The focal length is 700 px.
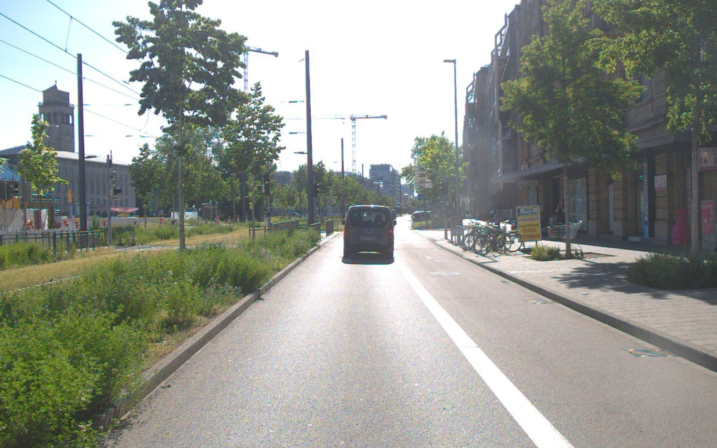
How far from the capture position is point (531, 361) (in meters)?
7.46

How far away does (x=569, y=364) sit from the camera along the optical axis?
7.28 m

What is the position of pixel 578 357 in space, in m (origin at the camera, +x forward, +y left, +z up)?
(7.75, -2.45, -1.42)

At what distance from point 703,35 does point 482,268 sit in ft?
29.7

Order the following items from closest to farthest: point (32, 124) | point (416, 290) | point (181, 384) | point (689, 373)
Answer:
point (181, 384) < point (689, 373) < point (416, 290) < point (32, 124)

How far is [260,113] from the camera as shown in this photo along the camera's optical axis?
2382 centimetres

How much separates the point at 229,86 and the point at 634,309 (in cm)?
808

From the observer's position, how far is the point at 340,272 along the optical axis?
1845 cm

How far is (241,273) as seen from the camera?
12.9 meters

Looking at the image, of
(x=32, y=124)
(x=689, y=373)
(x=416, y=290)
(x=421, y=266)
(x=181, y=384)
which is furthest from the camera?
(x=32, y=124)

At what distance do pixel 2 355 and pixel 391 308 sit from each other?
25.9ft

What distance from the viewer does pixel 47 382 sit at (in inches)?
155

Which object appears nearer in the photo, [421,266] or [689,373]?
[689,373]

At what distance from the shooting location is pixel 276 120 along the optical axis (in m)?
23.9

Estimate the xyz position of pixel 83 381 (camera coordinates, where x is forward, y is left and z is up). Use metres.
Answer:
(3.81, 1.50, -0.82)

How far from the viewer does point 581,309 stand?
11601mm

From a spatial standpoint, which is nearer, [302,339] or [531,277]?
[302,339]

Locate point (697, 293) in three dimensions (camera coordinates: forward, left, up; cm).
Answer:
(1167, -571, -111)

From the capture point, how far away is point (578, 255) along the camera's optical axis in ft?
69.1

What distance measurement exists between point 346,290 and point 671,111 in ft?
26.0

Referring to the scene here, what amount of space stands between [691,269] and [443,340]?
6.50m

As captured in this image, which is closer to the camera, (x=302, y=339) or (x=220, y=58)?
(x=302, y=339)

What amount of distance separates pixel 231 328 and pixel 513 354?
374cm
